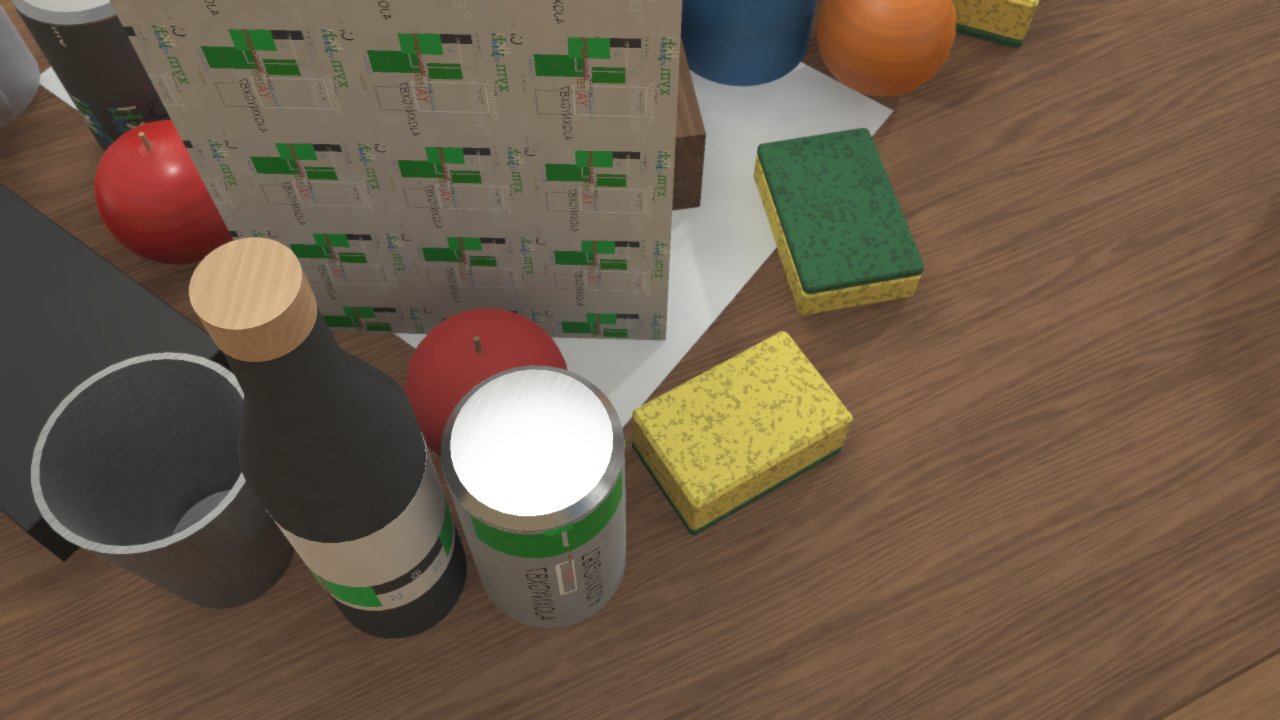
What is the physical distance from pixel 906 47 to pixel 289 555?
40.1 centimetres

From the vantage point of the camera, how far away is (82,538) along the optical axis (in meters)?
0.401

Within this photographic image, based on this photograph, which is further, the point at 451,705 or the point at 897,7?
the point at 897,7

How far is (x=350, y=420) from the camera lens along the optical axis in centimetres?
35.1

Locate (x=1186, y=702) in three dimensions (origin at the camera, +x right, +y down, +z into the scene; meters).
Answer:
(0.232, 0.145, 0.476)

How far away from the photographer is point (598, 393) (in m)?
0.412

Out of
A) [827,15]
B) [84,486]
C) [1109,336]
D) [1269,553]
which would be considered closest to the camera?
[84,486]

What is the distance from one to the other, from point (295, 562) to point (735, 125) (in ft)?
1.091

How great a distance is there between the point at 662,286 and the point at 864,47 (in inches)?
7.40

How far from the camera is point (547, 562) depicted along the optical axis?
1.360 feet

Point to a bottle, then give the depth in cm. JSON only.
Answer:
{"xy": [331, 446], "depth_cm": 35.0}

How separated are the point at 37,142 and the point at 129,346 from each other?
0.621 ft

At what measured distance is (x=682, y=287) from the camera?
1.897ft

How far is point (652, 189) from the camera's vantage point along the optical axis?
45.8 cm

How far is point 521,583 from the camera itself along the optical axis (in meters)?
0.436

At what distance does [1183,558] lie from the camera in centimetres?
50.7

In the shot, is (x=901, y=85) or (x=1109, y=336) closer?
(x=1109, y=336)

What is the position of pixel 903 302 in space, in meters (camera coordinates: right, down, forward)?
(0.135, -0.030, 0.576)
